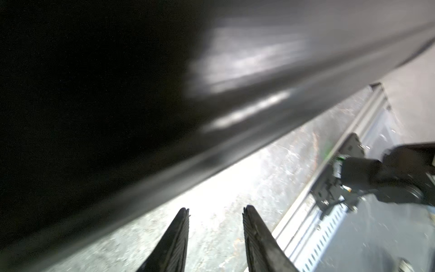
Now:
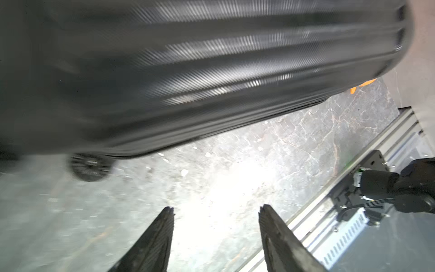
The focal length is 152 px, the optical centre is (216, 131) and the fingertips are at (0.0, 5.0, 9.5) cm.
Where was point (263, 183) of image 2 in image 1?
[238, 195]
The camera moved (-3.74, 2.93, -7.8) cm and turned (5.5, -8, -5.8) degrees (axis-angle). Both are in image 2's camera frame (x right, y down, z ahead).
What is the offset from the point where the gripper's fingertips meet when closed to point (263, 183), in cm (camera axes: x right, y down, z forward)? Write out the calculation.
Match in image 1: (238, 195)
Lens distortion: small
With the camera's turn undone = (238, 195) rotated by (-5.5, 8, 5.8) degrees = (254, 218)
Disparity in y = 218 - 183 = 35 px
Pixels from centre = 218 - 131 = 87 px
Depth = (focal length * move down - pixels from centre * move ahead) / disparity = (152 * 2.93 - 87 * (-7.8)) / 35 = (445.36 - (-678.6)) / 35 = 1123.96 / 35 = 32.1 cm
Right of the camera ~ 9.9 cm
Down from the camera ~ 10.1 cm
From the fingertips = (right, down, depth) - fingertips = (9.9, 10.1, 32.1) - (0.0, 5.0, 9.5) = (9.9, 5.1, 22.6) cm
Would the fingertips close on that exact spot? no
